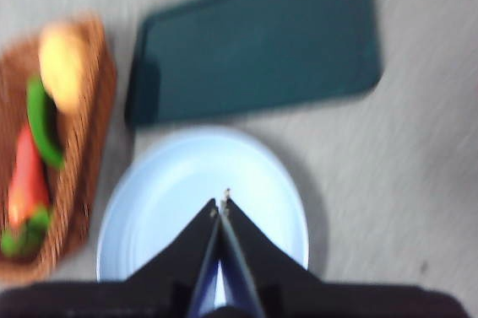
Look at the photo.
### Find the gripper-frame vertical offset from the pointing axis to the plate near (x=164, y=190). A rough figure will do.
It's 0.11m down in the gripper's frame.

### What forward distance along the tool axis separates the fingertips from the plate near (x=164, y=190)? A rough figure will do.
0.23m or so.

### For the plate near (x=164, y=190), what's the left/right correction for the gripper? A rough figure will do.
It's 0.06m to the left.

